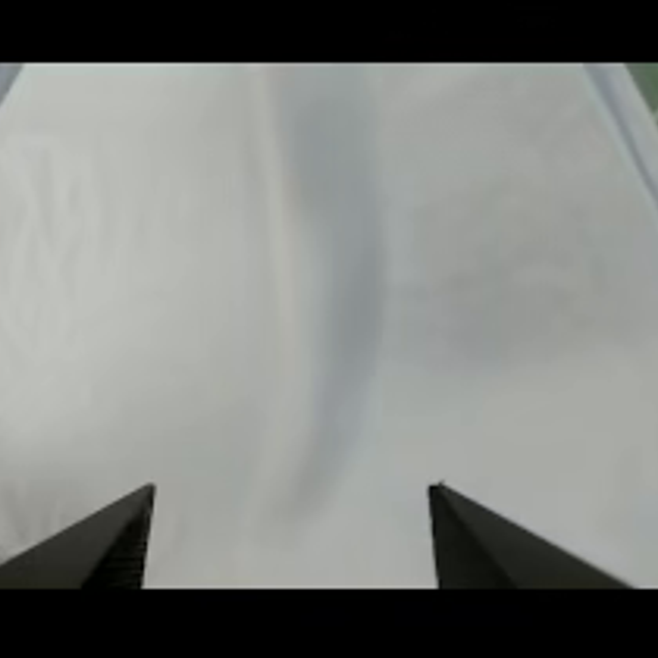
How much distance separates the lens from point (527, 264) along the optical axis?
23.1 cm

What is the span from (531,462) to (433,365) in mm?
47

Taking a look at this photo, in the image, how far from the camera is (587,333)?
0.727 feet

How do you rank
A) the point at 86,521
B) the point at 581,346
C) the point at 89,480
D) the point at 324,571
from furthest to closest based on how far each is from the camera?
the point at 89,480 → the point at 324,571 → the point at 581,346 → the point at 86,521

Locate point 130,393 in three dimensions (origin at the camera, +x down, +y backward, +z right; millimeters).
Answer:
(36, -397, -112)

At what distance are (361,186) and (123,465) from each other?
0.777 feet

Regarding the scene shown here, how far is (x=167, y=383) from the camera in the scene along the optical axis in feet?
1.223

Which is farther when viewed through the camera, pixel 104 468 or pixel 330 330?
pixel 104 468

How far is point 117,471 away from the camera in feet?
1.374

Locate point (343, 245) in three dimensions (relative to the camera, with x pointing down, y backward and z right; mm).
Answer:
(-32, -281, 5)

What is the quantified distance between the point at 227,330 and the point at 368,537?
0.114 metres

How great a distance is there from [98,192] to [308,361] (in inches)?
6.56

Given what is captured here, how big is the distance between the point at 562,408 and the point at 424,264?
2.67 inches

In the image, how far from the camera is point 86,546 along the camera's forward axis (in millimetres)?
145

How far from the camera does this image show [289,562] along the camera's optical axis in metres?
0.333

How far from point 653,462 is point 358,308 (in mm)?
116

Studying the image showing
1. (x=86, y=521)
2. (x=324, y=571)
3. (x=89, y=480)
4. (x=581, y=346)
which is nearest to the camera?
(x=86, y=521)

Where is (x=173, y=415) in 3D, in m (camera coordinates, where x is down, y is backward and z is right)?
(0.046, -0.374, -0.082)

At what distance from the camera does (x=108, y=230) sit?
38.6cm

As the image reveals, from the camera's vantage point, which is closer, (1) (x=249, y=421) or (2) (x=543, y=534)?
(2) (x=543, y=534)

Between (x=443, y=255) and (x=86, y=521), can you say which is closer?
(x=86, y=521)

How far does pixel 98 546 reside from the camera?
14.7 centimetres

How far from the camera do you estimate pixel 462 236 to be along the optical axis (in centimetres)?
24.5
